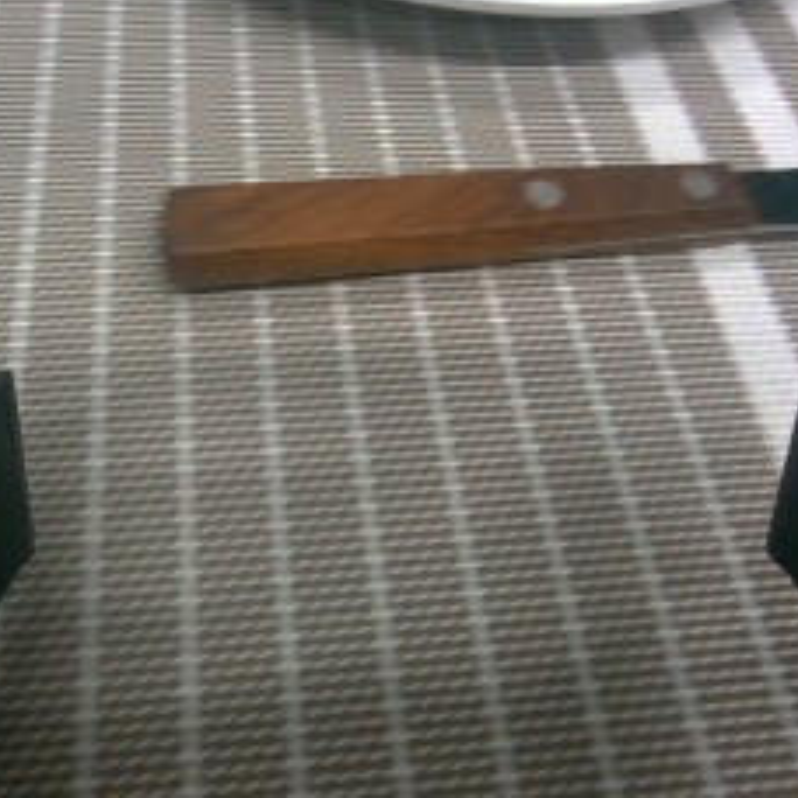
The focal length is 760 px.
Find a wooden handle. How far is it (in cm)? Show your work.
Location: (453, 222)
Edge pixels: (166, 239), (753, 207)
Span in the image = sqrt((753 - 166)^2 + (239 - 207)^2) = 588 px
Real span: about 10.3 cm
Distance = focal length * real span / span in the image = 760 * 10.3 / 588 = 13.3 cm
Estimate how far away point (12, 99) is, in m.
0.14
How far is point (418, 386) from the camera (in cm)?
11.9
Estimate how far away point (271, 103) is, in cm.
14.7
